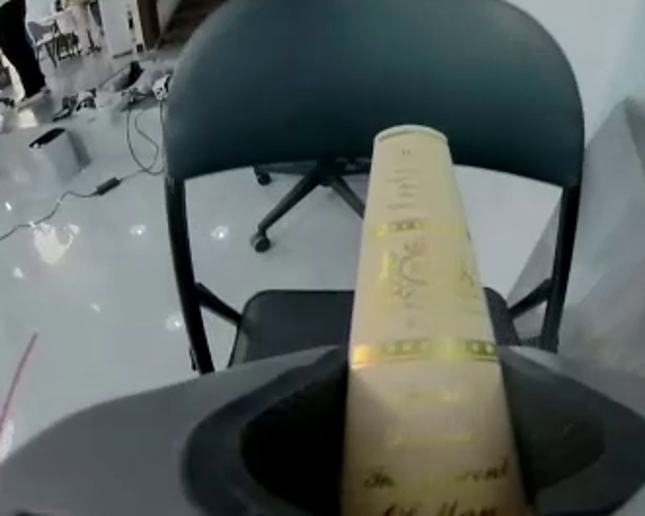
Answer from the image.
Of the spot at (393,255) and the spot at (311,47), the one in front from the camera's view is the spot at (393,255).
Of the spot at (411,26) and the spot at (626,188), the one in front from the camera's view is the spot at (411,26).
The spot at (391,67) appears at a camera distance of 0.224 m.
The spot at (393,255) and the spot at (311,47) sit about 0.227 m from each other.
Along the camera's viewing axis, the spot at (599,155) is 0.239 m out.
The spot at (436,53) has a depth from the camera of 0.210 m.
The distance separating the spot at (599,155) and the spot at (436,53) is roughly 0.249 m.
